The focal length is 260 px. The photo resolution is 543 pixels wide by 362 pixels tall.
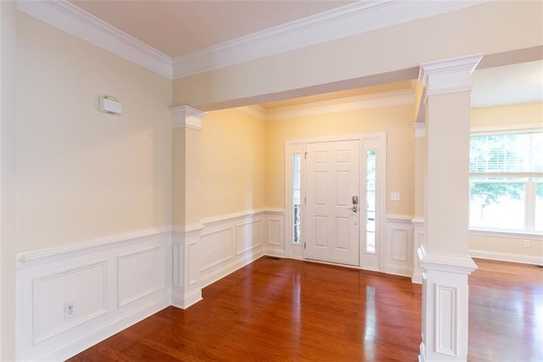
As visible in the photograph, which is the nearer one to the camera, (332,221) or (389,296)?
(389,296)

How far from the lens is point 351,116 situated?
4.20 metres

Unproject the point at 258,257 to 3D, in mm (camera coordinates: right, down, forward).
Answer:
(-241, 1404, 4707)

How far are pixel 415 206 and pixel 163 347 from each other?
3452 millimetres

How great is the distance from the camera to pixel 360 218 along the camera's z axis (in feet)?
13.6

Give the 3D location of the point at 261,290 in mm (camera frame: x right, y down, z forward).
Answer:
(-126, 1411, 3330)

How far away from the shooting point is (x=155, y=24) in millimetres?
2168

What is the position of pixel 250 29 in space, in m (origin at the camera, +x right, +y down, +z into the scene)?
(-0.18, -1.31, 2.23)

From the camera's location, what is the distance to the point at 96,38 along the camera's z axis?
2.21m

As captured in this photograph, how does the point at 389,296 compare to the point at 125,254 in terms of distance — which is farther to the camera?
the point at 389,296

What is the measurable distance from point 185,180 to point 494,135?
17.3ft

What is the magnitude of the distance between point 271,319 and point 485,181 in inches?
182

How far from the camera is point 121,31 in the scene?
227 centimetres

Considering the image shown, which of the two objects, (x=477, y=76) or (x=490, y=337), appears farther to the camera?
(x=477, y=76)

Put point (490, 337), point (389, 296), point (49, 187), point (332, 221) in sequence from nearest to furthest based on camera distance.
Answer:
point (49, 187), point (490, 337), point (389, 296), point (332, 221)

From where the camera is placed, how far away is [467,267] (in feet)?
5.39

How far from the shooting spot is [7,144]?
5.18ft

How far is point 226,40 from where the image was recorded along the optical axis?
2.41 metres

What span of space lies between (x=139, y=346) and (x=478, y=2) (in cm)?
358

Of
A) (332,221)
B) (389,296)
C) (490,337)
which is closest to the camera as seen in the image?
(490,337)

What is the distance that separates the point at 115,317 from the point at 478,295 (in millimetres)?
4106

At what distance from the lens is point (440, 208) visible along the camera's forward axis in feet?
5.68

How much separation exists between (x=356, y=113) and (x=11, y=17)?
155 inches
